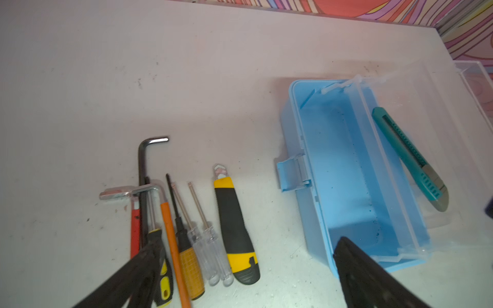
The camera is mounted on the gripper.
**Question:** Of the two upright gridlines in a rule-of-thirds overlay, which one, right or left, is more distant from the blue plastic box at [341, 173]?
A. left B. right
**Answer:** A. left

**Question:** If the robot turned its wrist camera as little as possible so that the blue plastic box at [341, 173] just slipped out of view, would it turn right or left?
A. right B. left
**Answer:** B. left

